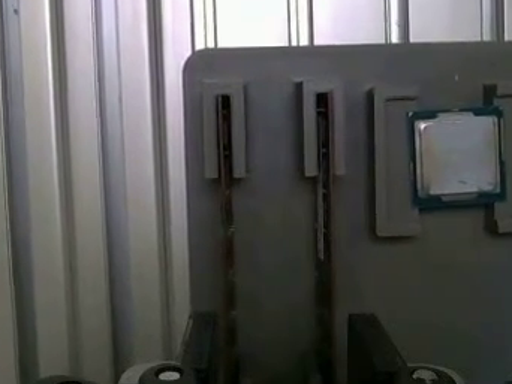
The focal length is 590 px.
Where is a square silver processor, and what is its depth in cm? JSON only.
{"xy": [455, 142], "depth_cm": 22.5}
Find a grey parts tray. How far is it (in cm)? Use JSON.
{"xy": [478, 290], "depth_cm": 24.0}
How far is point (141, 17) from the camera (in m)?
0.241
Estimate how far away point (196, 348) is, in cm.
12.6
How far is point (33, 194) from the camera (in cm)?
24.4
